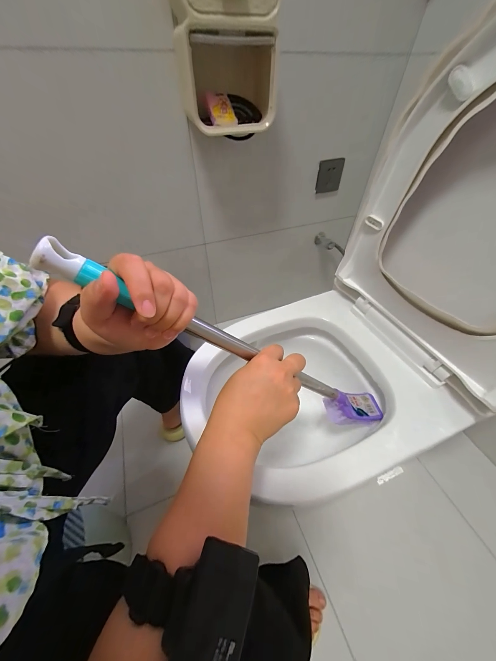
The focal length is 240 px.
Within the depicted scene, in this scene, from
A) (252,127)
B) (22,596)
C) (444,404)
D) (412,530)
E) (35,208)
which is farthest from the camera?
(35,208)

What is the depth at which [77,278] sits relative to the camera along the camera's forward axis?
169mm

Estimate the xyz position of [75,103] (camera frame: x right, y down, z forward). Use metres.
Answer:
(-0.517, -0.679, 0.708)

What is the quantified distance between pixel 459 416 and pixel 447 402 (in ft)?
0.077

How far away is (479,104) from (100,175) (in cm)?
107.5

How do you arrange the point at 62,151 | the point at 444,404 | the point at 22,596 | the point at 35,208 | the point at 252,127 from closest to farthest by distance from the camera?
the point at 22,596 < the point at 444,404 < the point at 252,127 < the point at 62,151 < the point at 35,208

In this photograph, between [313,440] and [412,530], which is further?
[412,530]

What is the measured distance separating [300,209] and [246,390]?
2.593 ft

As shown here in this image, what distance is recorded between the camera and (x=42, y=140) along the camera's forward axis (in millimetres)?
825

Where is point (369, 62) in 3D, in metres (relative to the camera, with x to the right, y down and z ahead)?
(0.306, -0.675, 0.595)

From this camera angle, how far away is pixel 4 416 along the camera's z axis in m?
0.202

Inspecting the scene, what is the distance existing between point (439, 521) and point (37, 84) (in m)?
1.659

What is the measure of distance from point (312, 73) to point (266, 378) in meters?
0.793

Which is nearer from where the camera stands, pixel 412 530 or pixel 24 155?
pixel 412 530

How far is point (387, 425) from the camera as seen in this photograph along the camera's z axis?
0.369 m

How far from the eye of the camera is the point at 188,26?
389mm

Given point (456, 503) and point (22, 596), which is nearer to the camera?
point (22, 596)

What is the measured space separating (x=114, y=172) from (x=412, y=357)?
1.103m

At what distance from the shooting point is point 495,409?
33.0 cm

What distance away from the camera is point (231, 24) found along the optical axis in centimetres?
39.6

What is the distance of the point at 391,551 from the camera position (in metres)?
0.618

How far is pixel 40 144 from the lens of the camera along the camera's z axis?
2.737ft

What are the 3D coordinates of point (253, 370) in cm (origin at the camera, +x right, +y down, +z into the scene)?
(0.6, 4.2, 24.9)
